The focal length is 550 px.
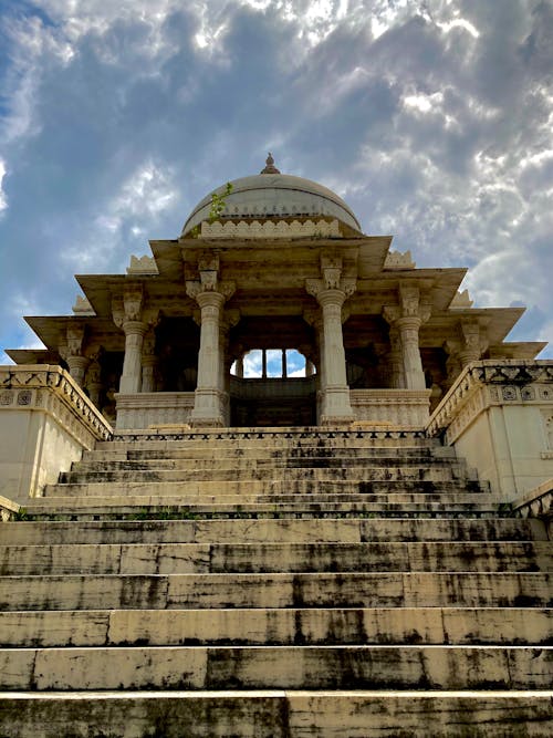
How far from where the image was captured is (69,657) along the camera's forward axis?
3.48 metres

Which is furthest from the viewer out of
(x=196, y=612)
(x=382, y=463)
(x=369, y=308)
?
(x=369, y=308)

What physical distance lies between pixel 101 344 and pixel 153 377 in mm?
3050

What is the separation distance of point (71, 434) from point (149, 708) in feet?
16.2

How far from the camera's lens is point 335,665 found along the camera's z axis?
3.43m

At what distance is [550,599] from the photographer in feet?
13.6

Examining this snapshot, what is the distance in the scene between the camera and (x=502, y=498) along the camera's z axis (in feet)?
18.6

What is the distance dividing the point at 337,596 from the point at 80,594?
6.39ft

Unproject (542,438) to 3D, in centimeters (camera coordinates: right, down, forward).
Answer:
(292, 77, 604)

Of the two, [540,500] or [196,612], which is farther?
[540,500]

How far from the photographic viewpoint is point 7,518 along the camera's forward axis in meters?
5.38

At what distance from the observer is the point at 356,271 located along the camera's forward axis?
16250 mm

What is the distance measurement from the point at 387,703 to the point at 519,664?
3.35 ft

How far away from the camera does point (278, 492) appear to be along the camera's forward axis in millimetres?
6230

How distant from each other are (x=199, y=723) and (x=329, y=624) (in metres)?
1.13

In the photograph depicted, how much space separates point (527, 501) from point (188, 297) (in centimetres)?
1351

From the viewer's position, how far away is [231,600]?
4.12m

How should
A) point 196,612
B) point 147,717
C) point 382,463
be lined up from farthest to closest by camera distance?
point 382,463 → point 196,612 → point 147,717

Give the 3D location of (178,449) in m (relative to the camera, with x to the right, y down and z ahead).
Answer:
(-1.42, 1.17, 7.96)

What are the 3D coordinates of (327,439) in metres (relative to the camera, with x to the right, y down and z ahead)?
(0.78, 1.07, 8.28)

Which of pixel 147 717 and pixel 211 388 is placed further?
pixel 211 388

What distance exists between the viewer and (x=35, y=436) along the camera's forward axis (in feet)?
20.6
